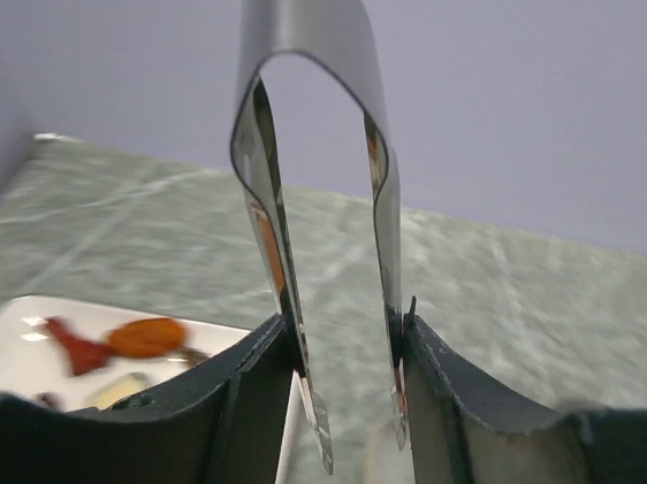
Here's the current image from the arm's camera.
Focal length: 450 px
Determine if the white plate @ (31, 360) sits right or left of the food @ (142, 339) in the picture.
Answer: Left
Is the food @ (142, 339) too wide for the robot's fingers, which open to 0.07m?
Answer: No
